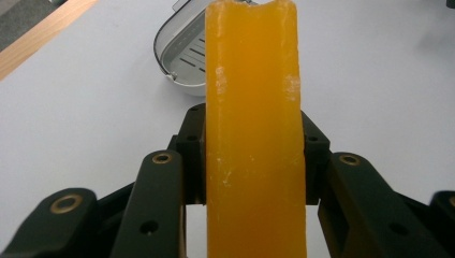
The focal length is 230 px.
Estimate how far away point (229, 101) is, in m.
0.078
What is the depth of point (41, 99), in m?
0.282
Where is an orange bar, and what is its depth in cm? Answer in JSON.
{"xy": [254, 130], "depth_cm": 7.7}
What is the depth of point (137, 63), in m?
0.295
